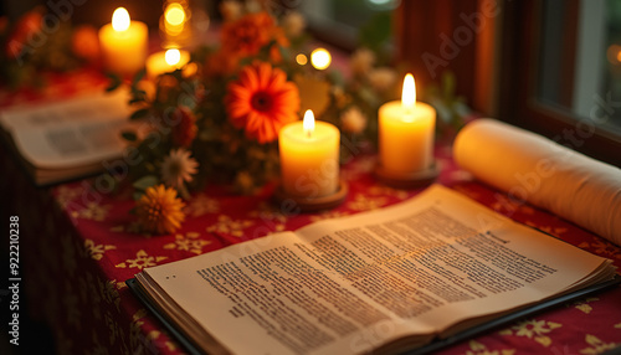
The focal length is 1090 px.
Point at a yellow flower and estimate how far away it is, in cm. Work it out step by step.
Position in the image: (160, 210)
Edge pixels: (154, 186), (164, 232)
Size in pixels = sqrt((164 - 154)^2 + (232 - 186)^2) = 47 px
Real size ≈ 5.2 cm
Distance from the camera = focal length * real size / size in pixels = 1090 * 5.2 / 47 = 120.6 cm
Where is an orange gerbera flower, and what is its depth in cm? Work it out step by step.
Position in the image: (262, 101)
Edge pixels: (260, 62), (263, 142)
Size in pixels = sqrt((263 - 260)^2 + (142 - 62)^2) = 80 px
Real size ≈ 9.2 cm
Distance from the camera = focal length * real size / size in pixels = 1090 * 9.2 / 80 = 125.3 cm
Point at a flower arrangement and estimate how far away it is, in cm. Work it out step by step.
Position in the image: (240, 111)
Edge pixels: (131, 170), (369, 51)
Size in pixels = sqrt((369 - 131)^2 + (170 - 51)^2) = 266 px
Real size ≈ 32.1 cm
Distance from the camera = focal length * real size / size in pixels = 1090 * 32.1 / 266 = 131.5 cm
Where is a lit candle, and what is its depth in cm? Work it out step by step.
Position in the image: (406, 133)
Edge pixels: (404, 175), (409, 75)
Size in pixels = sqrt((409 - 404)^2 + (175 - 75)^2) = 100 px
Real size ≈ 12.0 cm
Distance from the camera = focal length * real size / size in pixels = 1090 * 12.0 / 100 = 130.8 cm
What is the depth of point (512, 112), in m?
1.475
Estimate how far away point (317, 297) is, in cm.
106.0
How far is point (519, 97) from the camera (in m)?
1.461
